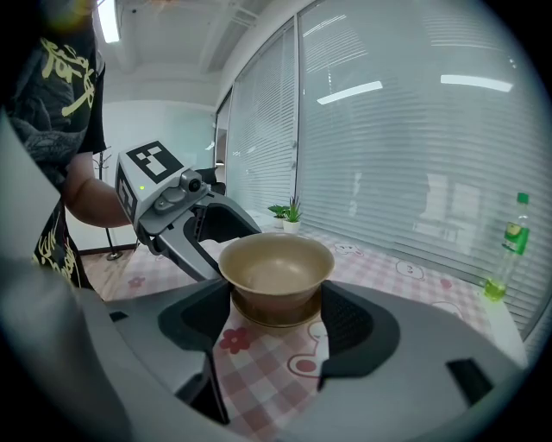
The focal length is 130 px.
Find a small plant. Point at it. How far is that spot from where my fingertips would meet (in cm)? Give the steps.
Where the fingertips would meet: pixel (269, 280), depth ≈ 10.7 cm
Small plant: pixel (291, 214), depth ≈ 46.6 cm
Ahead = object depth − fingertip depth = 46.6 − 10.7 = 35.9 cm
Right of the fingertips ≈ 6.0 cm
Down from the fingertips ≈ -7.0 cm
Total distance = √(ahead² + right² + down²) = √(35.9² + 6.0² + (-7.0)²) = 37.1 cm
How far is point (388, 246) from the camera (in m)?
0.337
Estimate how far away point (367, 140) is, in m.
0.339
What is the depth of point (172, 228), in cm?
12.2
